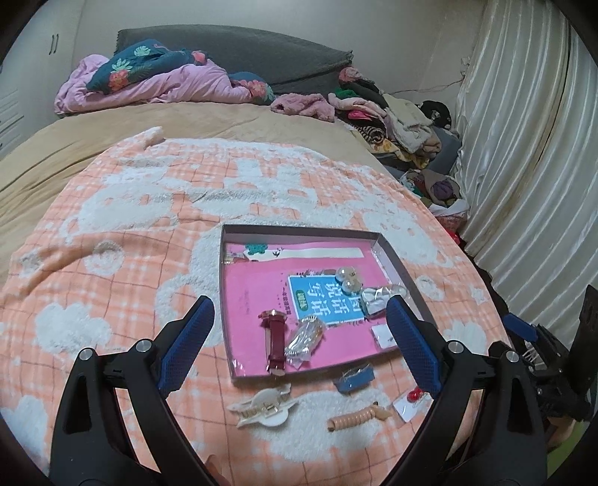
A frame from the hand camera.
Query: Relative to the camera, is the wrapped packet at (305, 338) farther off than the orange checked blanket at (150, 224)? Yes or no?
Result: No
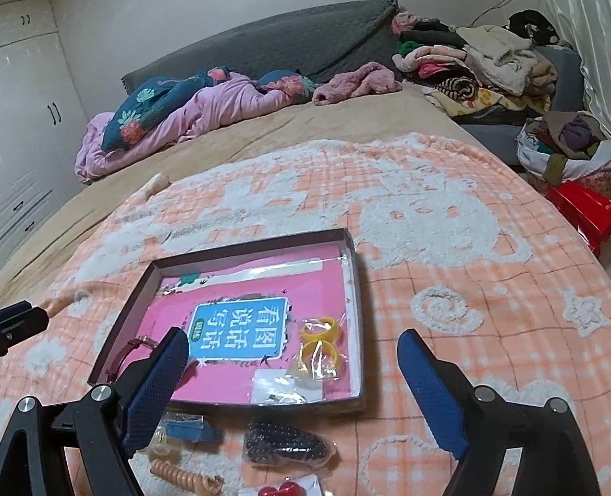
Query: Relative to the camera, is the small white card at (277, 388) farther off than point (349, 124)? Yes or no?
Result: No
